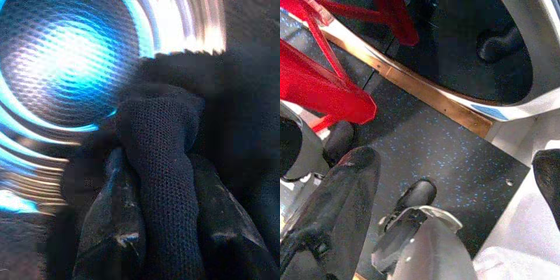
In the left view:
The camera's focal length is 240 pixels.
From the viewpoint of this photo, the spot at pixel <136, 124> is 70mm away.
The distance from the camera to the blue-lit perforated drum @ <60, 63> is 462mm.
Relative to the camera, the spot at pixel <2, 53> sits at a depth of 420mm.
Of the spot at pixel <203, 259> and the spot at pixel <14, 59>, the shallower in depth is the spot at pixel <203, 259>.
